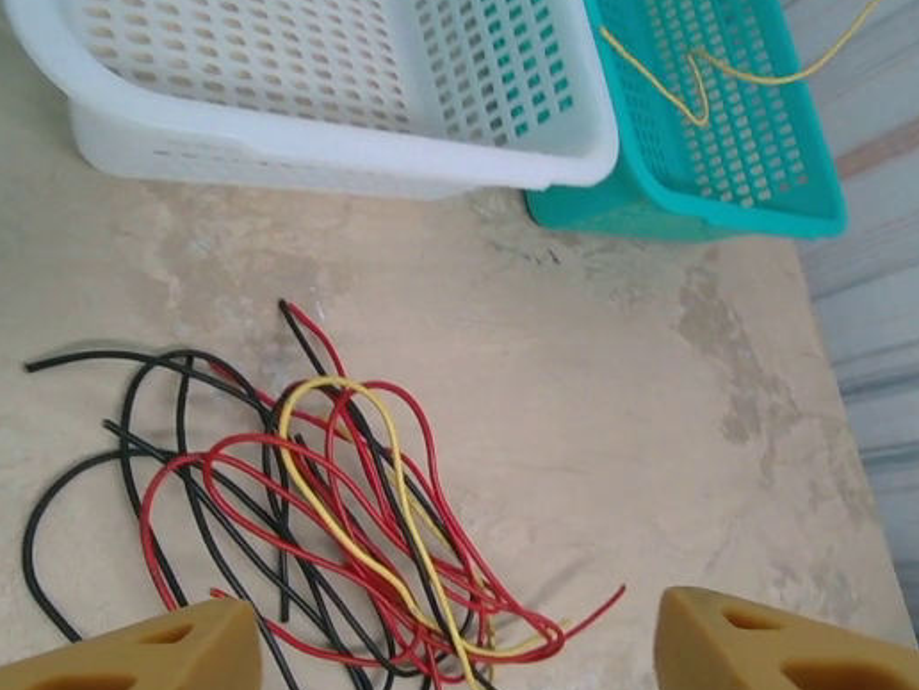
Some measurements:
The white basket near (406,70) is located 0.382 m from the end effector's fingertips.
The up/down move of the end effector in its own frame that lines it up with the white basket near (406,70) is 0.050 m up.
